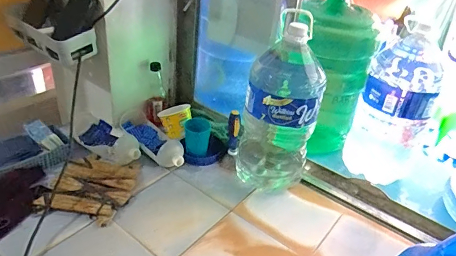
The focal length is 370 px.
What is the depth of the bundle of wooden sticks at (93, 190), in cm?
88.6
